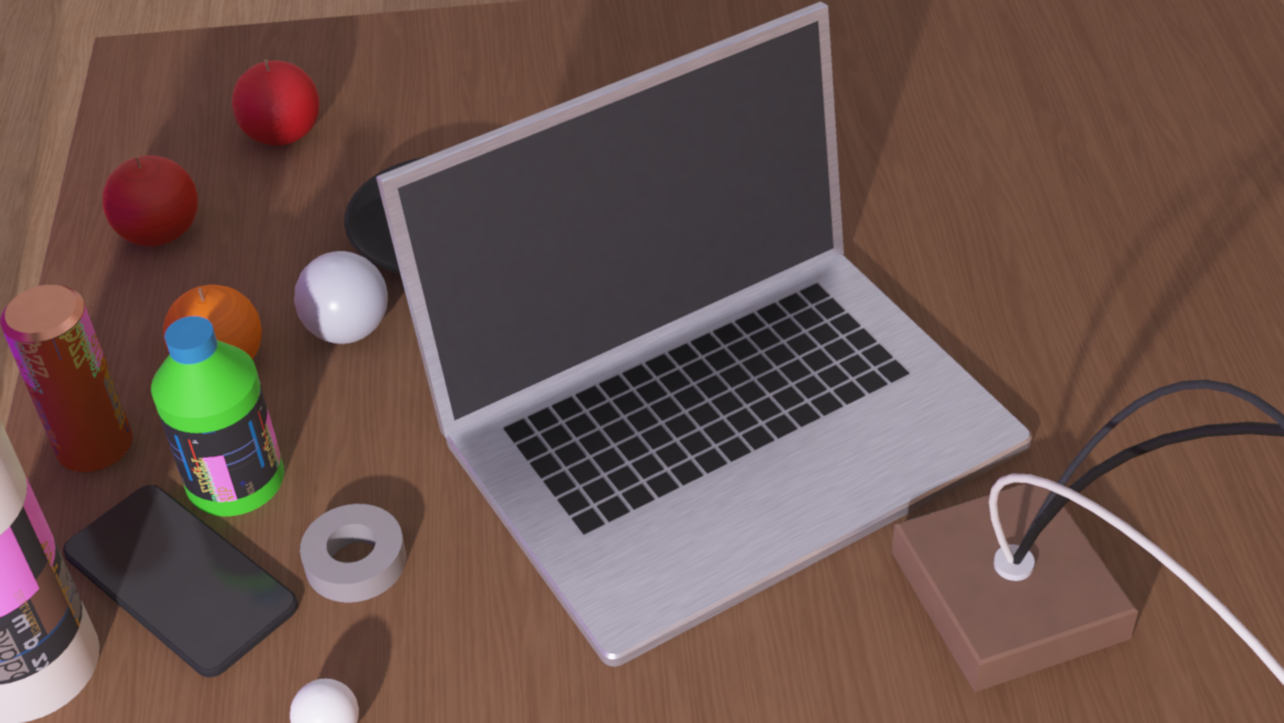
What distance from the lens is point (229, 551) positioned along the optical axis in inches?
44.20

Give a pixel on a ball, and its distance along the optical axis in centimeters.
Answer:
(340, 297), 122.0 centimeters

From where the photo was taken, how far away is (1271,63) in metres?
1.460

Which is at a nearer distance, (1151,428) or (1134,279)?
(1151,428)

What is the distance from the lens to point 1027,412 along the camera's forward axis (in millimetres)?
1192

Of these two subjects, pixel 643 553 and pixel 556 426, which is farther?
pixel 556 426

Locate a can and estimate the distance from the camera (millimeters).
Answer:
(67, 377), 1119 millimeters

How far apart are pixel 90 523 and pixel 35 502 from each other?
173 mm

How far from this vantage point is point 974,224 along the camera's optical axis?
1.331 meters

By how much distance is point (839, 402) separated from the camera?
1.188 meters

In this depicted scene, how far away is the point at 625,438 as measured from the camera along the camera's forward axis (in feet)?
3.847

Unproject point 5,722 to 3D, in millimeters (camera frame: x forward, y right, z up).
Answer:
(1046, -386, -219)

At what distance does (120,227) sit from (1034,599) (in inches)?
28.92

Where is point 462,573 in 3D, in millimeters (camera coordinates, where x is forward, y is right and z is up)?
(1113, -116, -137)

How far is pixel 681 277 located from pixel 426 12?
1.581 feet

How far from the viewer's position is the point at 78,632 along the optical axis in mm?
1045

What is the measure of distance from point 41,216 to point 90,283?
111.8 cm

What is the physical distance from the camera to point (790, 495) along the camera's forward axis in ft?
3.714

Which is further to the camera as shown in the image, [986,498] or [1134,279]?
[1134,279]
